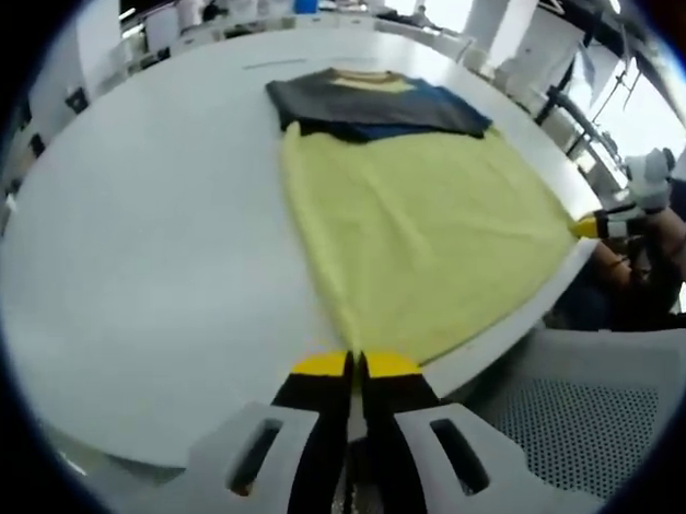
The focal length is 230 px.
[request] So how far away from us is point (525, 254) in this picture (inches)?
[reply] It's roughly 6.9 inches from the lens.
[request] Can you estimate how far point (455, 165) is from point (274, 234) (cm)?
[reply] That's roughly 19.8 centimeters.
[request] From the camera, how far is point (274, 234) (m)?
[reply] The camera is 0.157 meters from point (274, 234).
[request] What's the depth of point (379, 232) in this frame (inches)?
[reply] Close to 6.4 inches.
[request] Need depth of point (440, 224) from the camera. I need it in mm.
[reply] The camera is 175 millimeters from point (440, 224).
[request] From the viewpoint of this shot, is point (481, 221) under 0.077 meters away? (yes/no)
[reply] no
